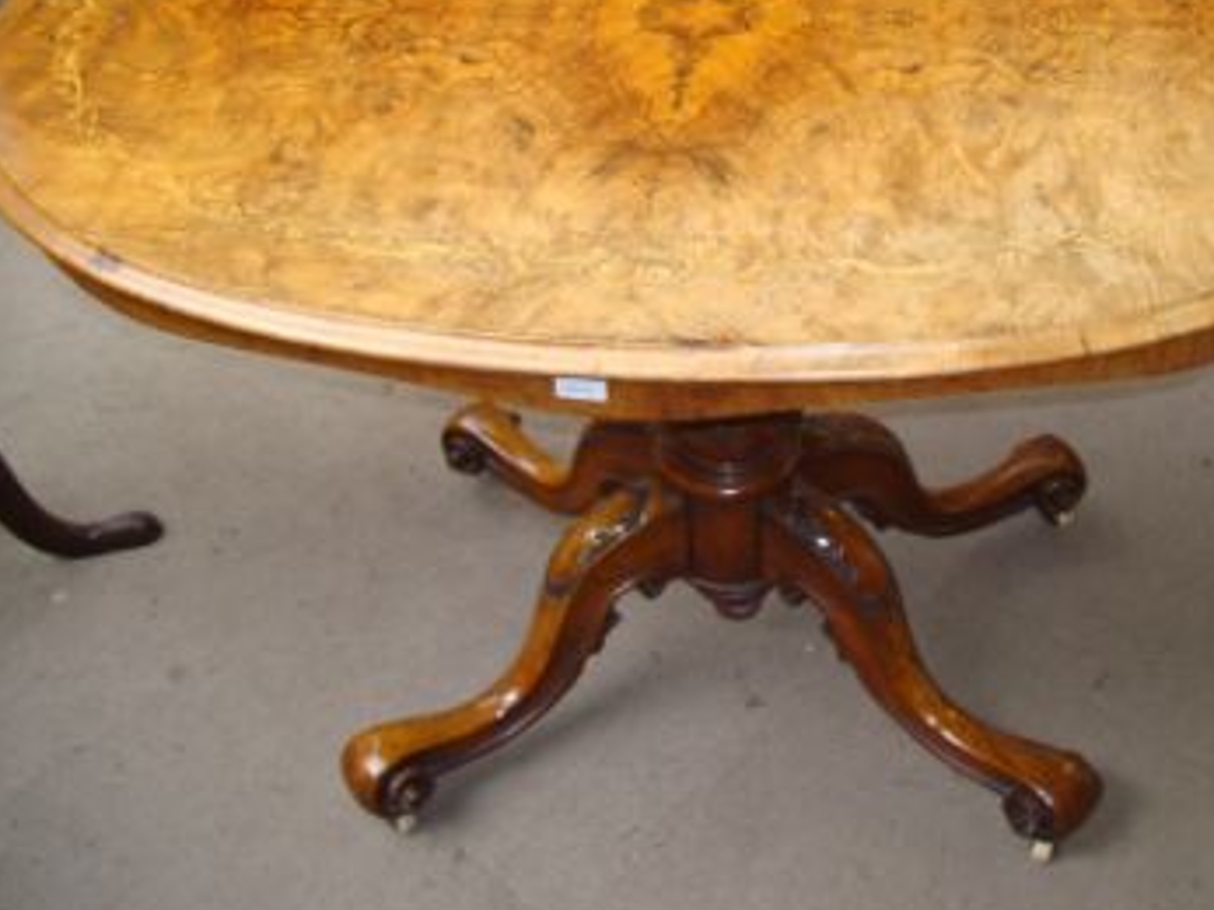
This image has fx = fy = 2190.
- From the image, estimate how long the carved pedestal located at column 736, row 561 really is. Round it. Tell me briefly.
- Somewhere around 0.8 m.
- Between the oval table located at column 732, row 169 and the carved pedestal located at column 736, row 561, which is at greater depth? Tell me briefly.
- The carved pedestal is farther.
